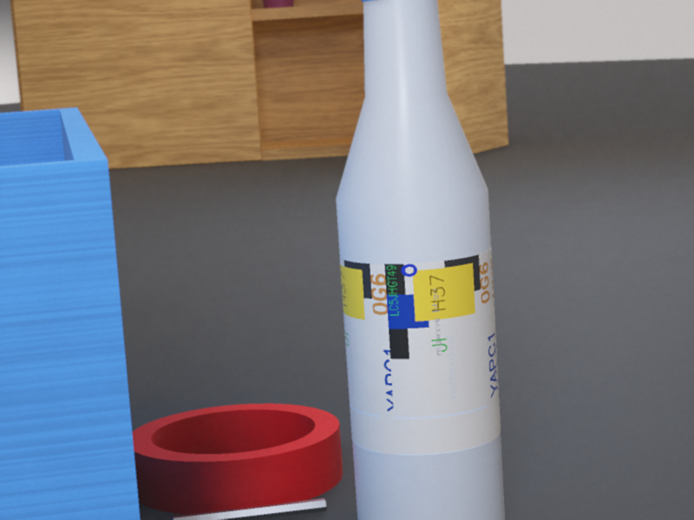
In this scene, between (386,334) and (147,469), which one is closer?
(386,334)

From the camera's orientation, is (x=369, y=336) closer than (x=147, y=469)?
Yes

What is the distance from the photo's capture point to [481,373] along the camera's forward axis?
1.926ft

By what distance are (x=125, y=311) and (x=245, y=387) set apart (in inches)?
11.74

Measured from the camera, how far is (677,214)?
4.891 feet

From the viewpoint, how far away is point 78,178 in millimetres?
455

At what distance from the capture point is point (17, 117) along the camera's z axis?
83.0cm

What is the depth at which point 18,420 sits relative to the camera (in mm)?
462

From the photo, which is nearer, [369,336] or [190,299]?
[369,336]

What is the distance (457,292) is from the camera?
576 mm

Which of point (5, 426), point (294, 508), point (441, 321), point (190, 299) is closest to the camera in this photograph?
point (5, 426)

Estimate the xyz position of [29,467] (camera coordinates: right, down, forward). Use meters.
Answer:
(-0.098, 0.064, 0.464)

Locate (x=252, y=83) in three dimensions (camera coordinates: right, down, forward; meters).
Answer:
(-0.149, -0.280, 2.399)

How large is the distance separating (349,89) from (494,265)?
1343 mm

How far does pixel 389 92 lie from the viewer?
0.576m

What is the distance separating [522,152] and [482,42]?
0.586 feet

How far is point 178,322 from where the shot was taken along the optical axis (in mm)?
1099

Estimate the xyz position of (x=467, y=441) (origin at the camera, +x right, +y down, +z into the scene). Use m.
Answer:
(0.047, 0.070, 0.585)

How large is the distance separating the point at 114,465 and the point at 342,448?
0.284m

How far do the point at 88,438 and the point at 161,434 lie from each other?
24.7 centimetres

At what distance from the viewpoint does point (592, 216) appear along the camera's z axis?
4.984 feet

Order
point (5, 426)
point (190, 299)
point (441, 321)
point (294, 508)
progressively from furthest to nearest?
1. point (190, 299)
2. point (294, 508)
3. point (441, 321)
4. point (5, 426)

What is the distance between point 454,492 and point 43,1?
1.958m
